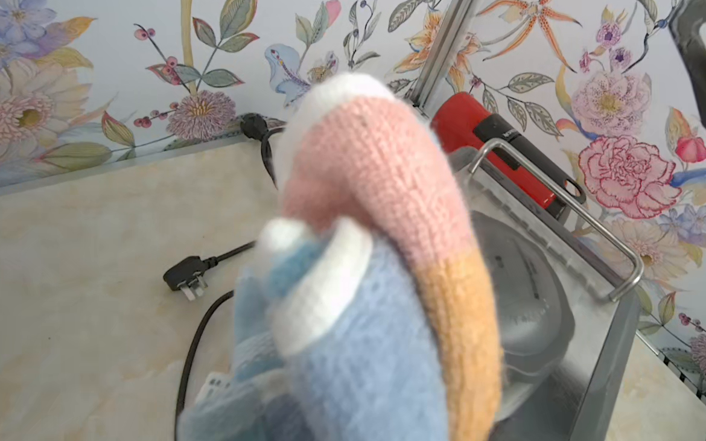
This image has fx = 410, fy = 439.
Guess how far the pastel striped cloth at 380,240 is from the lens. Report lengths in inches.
It's roughly 2.6 inches from the lens.
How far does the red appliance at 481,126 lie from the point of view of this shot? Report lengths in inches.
Close to 18.9 inches.
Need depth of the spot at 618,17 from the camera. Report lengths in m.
0.548 meters or so.
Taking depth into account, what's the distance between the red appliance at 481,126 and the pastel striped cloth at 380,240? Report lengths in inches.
It's about 18.1 inches.
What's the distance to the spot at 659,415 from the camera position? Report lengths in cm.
The camera is 53.4 centimeters from the spot at 659,415.
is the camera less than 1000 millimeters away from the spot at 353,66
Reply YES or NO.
YES
